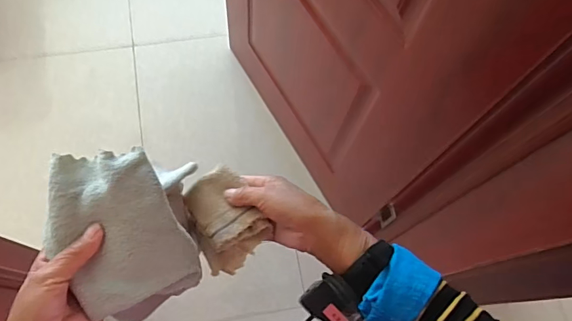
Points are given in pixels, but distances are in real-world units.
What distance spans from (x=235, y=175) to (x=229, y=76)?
3.659 ft

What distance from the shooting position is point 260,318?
125.5 centimetres

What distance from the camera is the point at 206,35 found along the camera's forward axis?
5.290 feet

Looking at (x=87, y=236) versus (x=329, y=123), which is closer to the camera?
(x=87, y=236)

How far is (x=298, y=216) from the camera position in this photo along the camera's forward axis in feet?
1.428

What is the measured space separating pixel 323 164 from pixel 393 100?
0.529m

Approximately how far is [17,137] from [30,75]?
0.753 feet

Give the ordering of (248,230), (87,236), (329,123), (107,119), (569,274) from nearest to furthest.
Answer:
1. (87,236)
2. (248,230)
3. (569,274)
4. (329,123)
5. (107,119)

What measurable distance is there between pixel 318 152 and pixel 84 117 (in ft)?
2.700

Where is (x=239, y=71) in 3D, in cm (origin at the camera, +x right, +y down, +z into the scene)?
(-16.4, -31.8, 155.7)

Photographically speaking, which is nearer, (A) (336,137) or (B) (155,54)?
(A) (336,137)

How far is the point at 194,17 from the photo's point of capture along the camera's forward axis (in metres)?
1.652

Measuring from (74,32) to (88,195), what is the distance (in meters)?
1.479

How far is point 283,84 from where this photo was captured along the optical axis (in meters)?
1.268

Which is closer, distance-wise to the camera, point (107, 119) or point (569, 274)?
point (569, 274)

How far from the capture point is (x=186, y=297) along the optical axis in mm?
1340

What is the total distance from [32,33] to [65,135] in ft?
1.532

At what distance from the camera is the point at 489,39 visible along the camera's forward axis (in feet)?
1.720

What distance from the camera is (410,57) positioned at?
679 mm

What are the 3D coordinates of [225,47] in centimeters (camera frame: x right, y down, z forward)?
(-22.1, -41.2, 159.8)

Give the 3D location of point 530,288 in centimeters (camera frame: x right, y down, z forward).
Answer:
(42.7, 22.4, 76.5)

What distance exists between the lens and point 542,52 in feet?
1.533

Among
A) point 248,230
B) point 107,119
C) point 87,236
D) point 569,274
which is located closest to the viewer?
point 87,236
